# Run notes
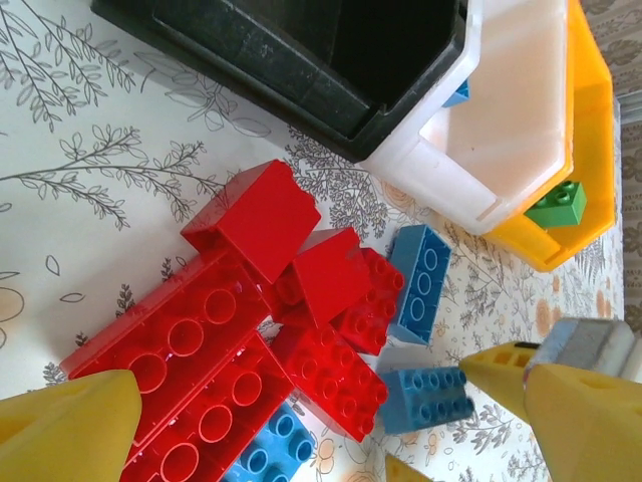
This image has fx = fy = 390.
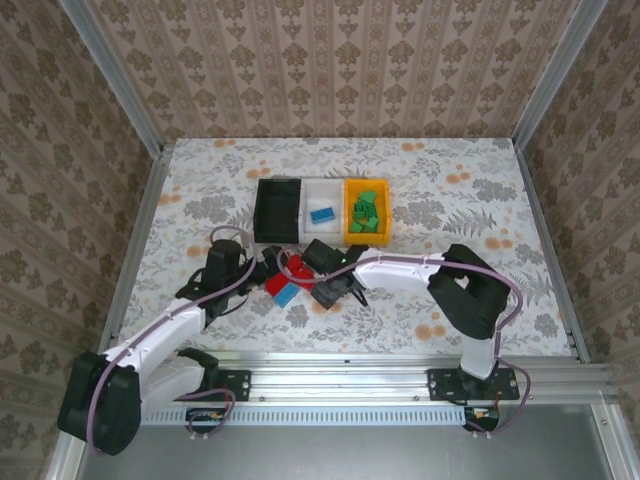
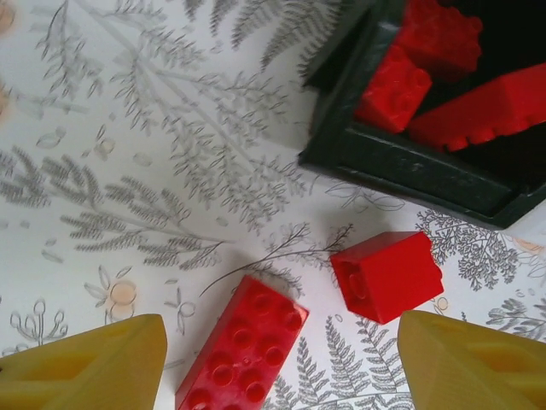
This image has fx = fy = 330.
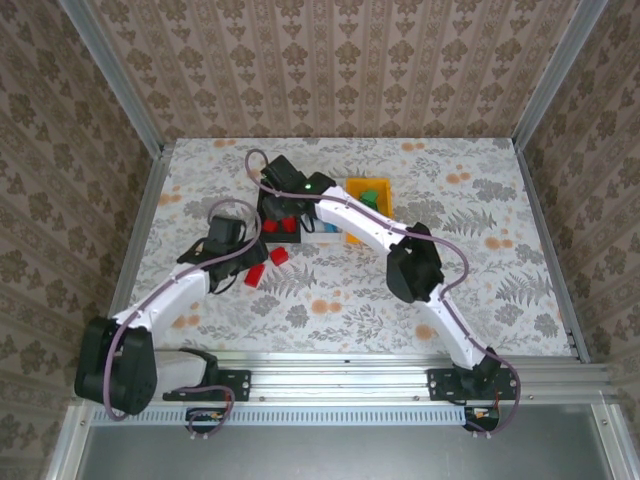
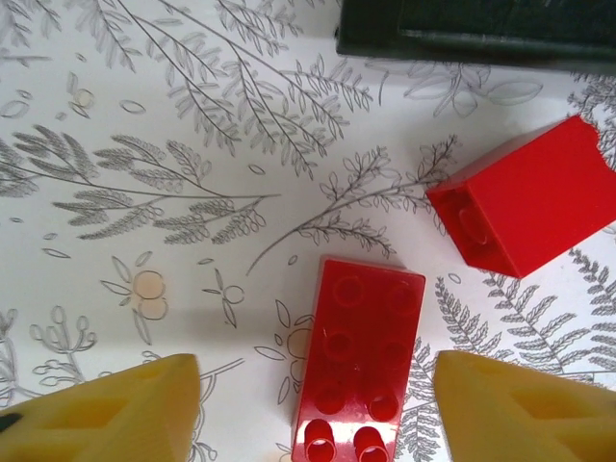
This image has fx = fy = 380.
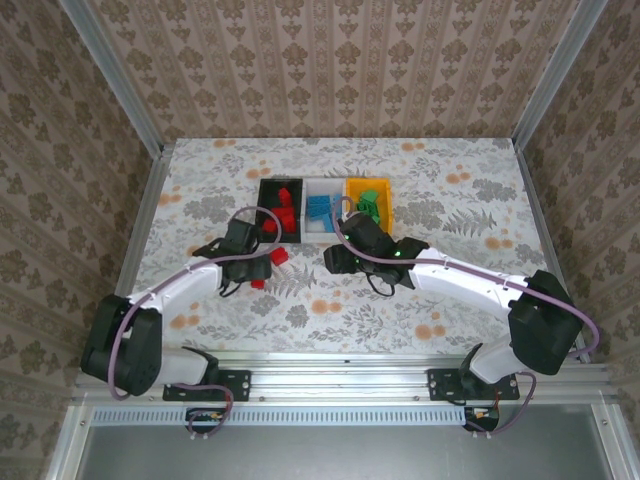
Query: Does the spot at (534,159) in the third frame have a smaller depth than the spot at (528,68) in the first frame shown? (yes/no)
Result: Yes
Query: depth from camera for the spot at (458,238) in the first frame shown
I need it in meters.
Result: 0.301 m
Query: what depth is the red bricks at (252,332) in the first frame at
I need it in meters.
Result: 0.148 m
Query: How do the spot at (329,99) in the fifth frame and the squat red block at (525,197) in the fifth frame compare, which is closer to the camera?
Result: The squat red block at (525,197) in the fifth frame
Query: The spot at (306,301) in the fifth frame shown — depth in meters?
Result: 0.132 m
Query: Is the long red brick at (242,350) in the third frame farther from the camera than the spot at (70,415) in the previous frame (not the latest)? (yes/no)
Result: Yes
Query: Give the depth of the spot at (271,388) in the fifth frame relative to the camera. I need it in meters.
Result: 0.132 m
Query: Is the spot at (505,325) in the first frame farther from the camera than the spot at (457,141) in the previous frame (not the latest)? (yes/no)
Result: Yes
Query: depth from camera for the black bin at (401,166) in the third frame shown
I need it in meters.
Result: 0.150 m
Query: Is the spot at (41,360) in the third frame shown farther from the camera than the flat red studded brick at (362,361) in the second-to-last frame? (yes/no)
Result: No
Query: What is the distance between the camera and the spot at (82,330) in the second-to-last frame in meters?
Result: 0.129 m
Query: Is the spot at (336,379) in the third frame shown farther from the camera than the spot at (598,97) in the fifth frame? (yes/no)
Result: Yes
